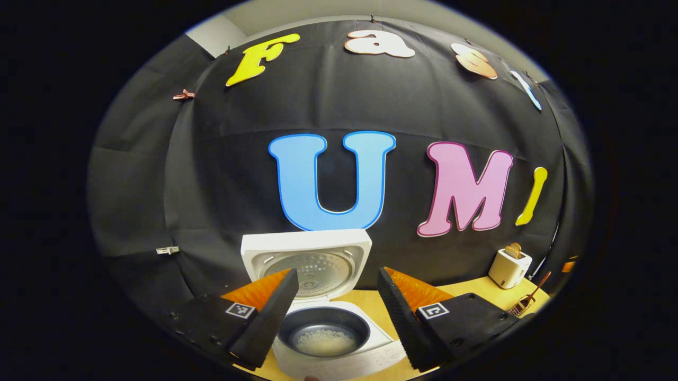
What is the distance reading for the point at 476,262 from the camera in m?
0.457

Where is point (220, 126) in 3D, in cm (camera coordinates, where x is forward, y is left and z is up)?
(42.8, 39.6, 26.4)

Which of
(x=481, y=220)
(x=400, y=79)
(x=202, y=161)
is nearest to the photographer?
(x=400, y=79)

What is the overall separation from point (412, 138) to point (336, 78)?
0.919ft

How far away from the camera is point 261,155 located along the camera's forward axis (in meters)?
0.435

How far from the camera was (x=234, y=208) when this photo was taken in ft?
1.618

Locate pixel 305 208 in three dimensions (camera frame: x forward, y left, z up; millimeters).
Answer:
(456, 89, -40)

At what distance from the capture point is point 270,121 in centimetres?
41.1

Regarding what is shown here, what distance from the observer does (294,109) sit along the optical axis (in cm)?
39.8

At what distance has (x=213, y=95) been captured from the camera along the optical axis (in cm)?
40.8

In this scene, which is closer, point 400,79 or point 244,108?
point 400,79

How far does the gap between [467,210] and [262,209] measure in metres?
0.624

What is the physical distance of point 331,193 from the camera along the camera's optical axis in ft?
1.450

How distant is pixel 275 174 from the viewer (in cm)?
44.4

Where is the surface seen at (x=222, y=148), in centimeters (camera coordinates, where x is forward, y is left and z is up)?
(44.4, 37.9, 17.2)

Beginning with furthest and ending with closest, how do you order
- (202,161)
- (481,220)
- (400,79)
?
1. (202,161)
2. (481,220)
3. (400,79)

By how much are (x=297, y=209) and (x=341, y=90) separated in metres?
0.390

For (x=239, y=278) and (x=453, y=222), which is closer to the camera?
(x=453, y=222)

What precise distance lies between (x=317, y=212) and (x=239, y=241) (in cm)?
33.9

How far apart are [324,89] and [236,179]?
399 mm

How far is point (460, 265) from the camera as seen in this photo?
49.8 cm

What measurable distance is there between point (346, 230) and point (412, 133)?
0.314 metres

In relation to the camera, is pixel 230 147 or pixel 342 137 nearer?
pixel 342 137
